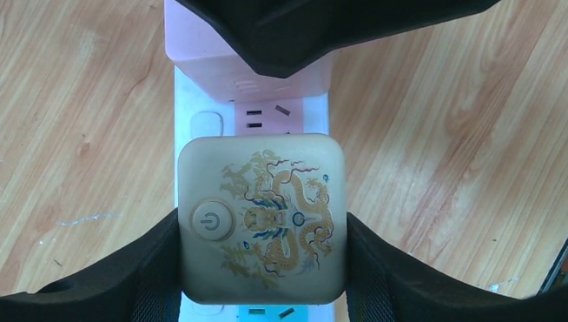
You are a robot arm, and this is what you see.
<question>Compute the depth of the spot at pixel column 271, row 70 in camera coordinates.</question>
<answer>Approximately 11.4 centimetres.</answer>
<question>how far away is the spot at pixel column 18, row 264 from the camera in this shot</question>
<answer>Approximately 22.4 centimetres.</answer>
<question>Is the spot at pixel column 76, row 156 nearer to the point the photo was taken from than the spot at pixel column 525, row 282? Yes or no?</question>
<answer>No.</answer>
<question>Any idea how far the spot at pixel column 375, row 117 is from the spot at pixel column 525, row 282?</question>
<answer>Approximately 11.4 centimetres.</answer>
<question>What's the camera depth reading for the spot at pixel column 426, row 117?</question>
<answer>Approximately 20.7 centimetres.</answer>
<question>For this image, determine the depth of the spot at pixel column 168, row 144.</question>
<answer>Approximately 22.1 centimetres.</answer>
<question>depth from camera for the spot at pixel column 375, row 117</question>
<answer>Approximately 21.0 centimetres.</answer>
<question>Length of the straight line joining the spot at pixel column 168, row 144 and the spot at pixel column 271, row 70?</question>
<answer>Approximately 12.7 centimetres.</answer>
